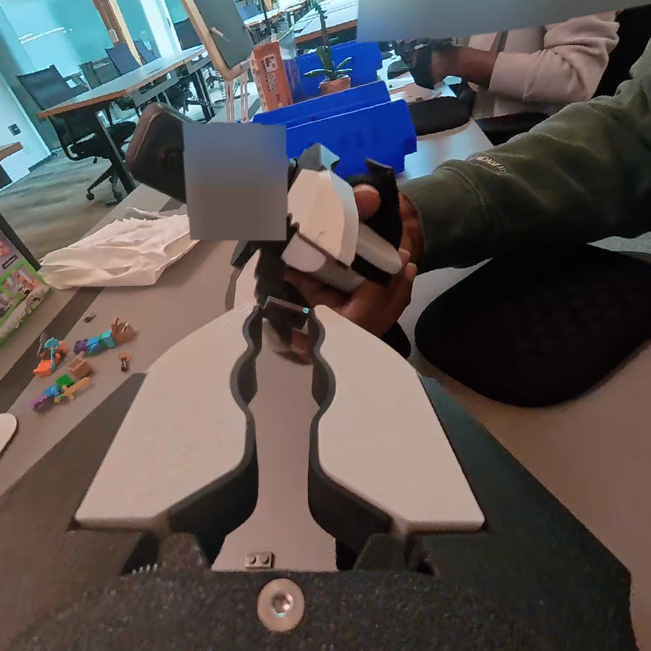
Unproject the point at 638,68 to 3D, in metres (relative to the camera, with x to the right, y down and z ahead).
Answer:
(0.239, -0.197, 0.335)

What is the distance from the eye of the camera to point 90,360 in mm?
399

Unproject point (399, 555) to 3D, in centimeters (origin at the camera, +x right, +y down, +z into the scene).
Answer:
(1.1, 3.5, 5.8)

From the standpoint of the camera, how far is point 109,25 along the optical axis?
14.489ft

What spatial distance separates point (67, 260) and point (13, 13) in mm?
6427

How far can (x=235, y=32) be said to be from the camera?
39.65 inches

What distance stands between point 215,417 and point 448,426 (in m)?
0.049

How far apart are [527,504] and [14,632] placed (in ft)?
0.255

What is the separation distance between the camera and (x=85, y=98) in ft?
9.119

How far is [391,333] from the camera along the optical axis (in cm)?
28.0

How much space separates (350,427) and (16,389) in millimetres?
460

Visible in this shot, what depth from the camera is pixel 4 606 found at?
0.151 ft

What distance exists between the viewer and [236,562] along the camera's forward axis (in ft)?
0.729

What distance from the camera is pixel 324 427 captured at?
8.0cm

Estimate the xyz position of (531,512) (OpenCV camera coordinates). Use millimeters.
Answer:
(34, 32, 68)

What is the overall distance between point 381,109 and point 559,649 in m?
0.602

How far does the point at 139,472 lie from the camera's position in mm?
66
